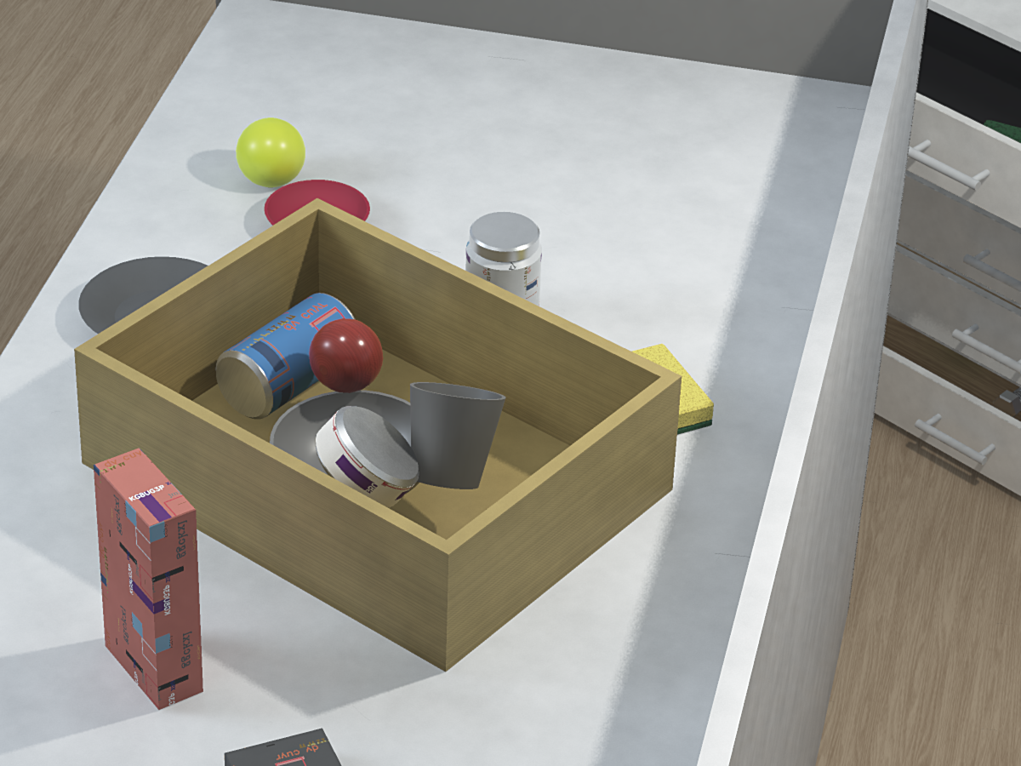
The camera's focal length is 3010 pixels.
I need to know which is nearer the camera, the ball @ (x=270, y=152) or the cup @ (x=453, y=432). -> The cup, I think.
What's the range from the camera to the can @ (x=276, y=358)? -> It's roughly 2.57 m from the lens.
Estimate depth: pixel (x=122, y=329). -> About 2.50 m.
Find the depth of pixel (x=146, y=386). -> 2.44 m, roughly.
